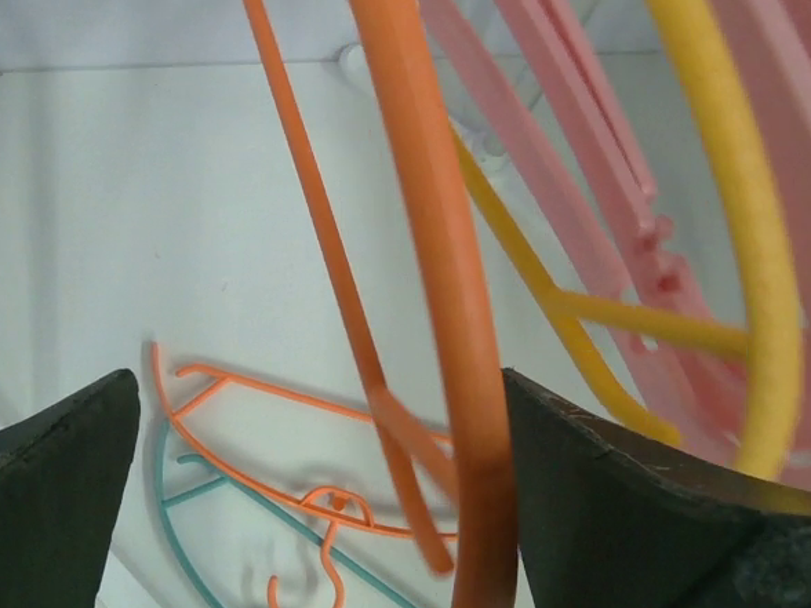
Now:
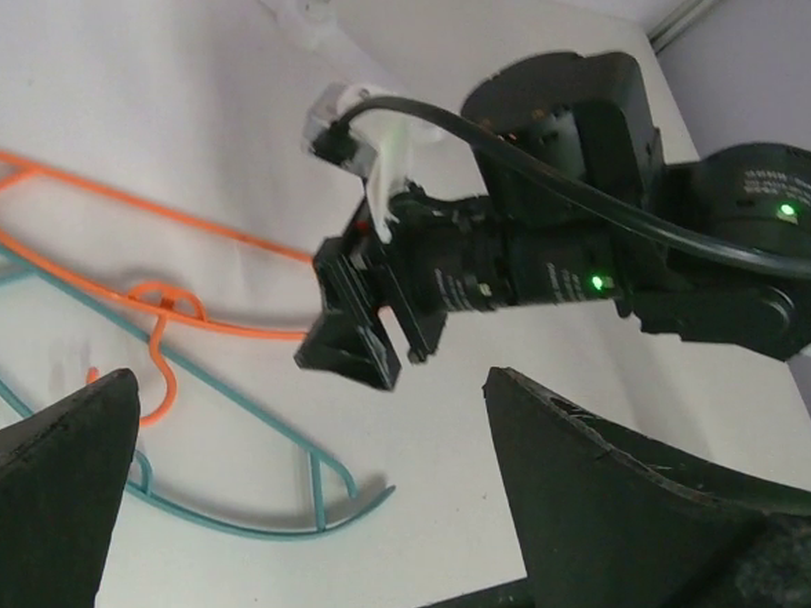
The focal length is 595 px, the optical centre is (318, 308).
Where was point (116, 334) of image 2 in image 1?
[294, 538]
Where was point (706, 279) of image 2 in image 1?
out of view
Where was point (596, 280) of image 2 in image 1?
out of view
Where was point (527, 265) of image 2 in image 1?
out of view
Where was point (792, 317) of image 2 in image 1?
moved
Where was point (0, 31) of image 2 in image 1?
[201, 242]
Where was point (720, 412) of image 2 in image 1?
out of view
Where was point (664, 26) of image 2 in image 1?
out of view
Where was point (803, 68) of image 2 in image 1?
out of view
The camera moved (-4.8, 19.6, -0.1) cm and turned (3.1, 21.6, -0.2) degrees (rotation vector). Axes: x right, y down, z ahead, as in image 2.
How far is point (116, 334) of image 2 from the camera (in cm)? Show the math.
In image 1: (294, 538)
Lens distortion: small
Without the rotation = (294, 538) rotated by (-3.1, -21.6, 0.2) degrees = (49, 600)
Disparity in y = 600 - 334 = 266 px
Pixels from centre = 600 - 308 = 292 px
Depth = (focal length * move down - pixels from centre * move ahead) / disparity = (595 * 19.6 - 292 * (-0.1)) / 266 = (11662 - (-29.2)) / 266 = 11691.2 / 266 = 44.0 cm
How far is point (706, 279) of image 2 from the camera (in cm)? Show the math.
In image 1: out of view, so can't triangulate
Estimated depth ~ 23.9 cm
